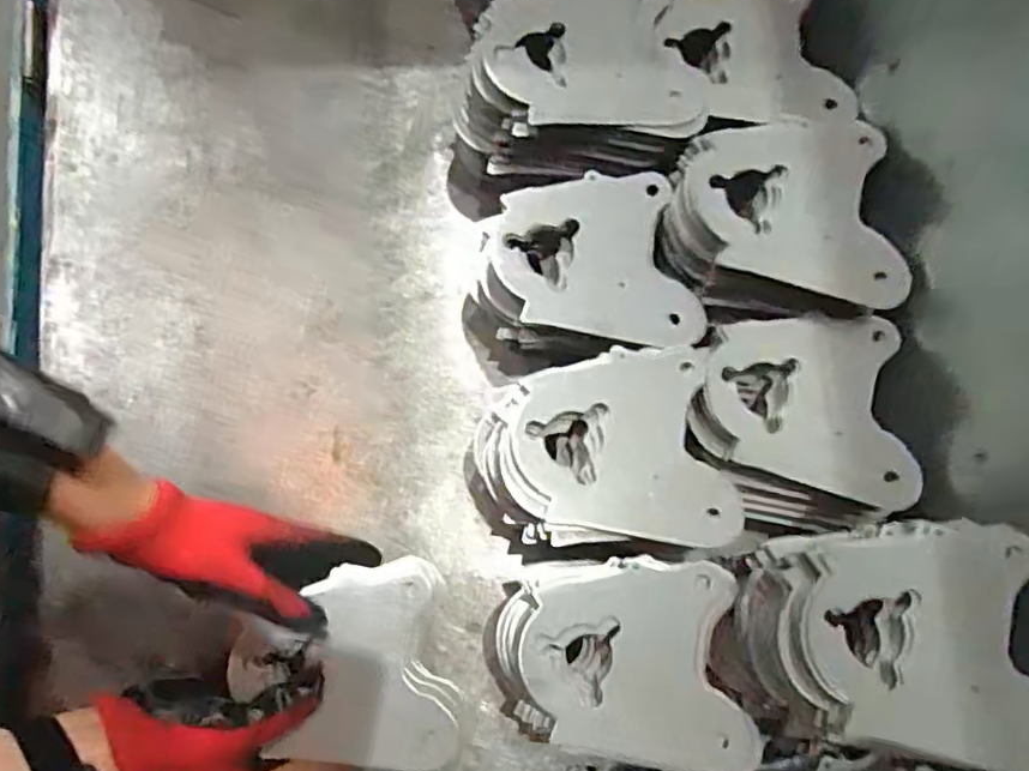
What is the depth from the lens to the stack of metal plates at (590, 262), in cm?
51.3
